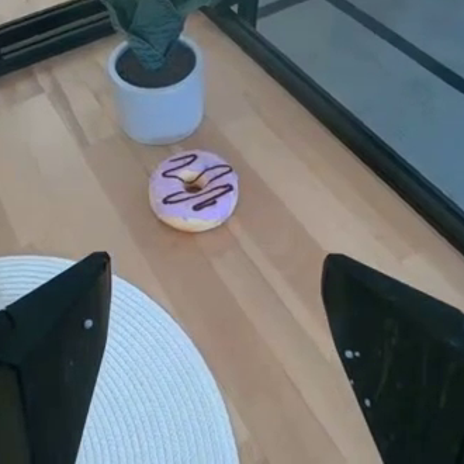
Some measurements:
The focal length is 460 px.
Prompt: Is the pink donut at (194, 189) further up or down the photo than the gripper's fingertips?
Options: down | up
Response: up

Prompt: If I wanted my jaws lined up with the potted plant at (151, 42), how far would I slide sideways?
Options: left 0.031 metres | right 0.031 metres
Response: left 0.031 metres

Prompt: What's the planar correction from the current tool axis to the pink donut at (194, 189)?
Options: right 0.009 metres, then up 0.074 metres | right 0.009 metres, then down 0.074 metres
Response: right 0.009 metres, then down 0.074 metres

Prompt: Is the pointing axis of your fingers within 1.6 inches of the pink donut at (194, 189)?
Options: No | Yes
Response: No

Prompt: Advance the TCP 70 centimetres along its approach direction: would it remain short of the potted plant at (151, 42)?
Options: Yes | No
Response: No

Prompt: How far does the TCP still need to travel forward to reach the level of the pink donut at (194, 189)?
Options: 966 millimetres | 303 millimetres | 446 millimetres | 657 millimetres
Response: 303 millimetres

